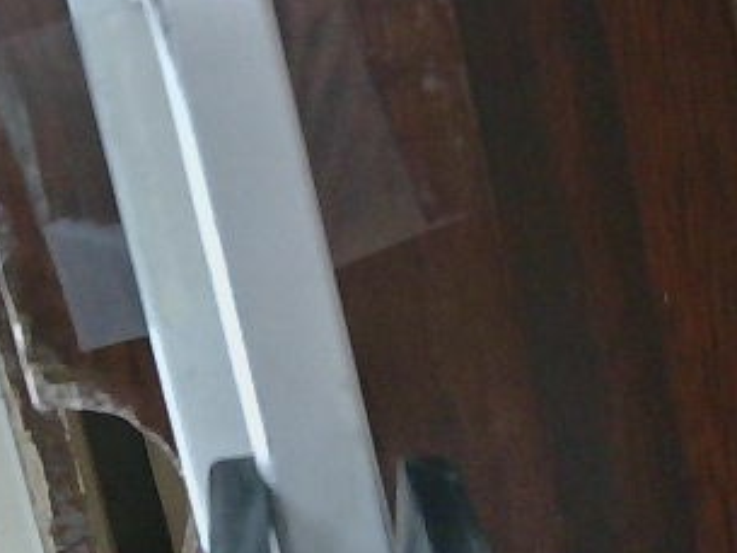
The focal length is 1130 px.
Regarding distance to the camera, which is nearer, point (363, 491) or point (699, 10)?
point (363, 491)

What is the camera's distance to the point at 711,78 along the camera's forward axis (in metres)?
0.280

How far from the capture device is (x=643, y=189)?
27.8 centimetres

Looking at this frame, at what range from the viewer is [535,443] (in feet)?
0.907

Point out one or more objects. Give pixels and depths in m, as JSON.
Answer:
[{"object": "dark brown wooden drawer", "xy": [552, 134], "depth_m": 0.271}]

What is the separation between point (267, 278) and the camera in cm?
14.2

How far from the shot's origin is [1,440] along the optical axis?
248 mm

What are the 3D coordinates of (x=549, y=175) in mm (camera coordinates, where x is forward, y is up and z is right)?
(272, 24, 42)

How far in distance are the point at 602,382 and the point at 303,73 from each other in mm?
103

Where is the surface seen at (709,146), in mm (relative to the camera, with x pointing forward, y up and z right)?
(281, 32, 82)

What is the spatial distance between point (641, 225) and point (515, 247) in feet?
0.105

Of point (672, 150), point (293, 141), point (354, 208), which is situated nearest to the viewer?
point (293, 141)

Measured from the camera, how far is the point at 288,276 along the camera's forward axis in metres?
0.142

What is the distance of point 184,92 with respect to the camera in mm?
138

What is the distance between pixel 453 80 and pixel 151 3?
13.2 centimetres

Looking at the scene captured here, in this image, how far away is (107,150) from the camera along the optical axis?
163mm

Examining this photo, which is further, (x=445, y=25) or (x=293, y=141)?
(x=445, y=25)

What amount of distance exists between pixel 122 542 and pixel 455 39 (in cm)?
13.7
